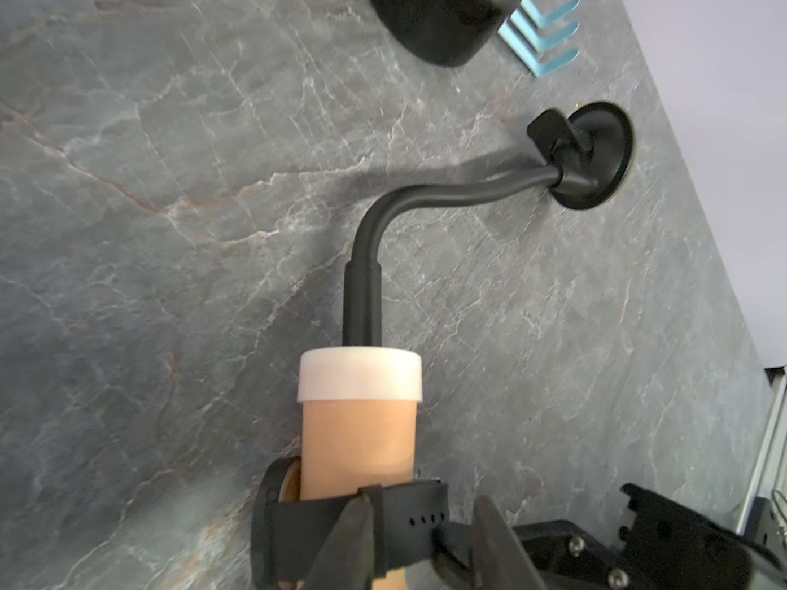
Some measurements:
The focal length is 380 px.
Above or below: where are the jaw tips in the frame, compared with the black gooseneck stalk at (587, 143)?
below
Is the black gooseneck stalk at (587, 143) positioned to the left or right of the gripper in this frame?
right
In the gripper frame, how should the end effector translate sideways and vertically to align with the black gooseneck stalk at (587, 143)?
right by 0.114 m, up by 0.064 m
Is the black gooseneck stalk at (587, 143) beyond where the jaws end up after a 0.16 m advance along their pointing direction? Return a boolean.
true
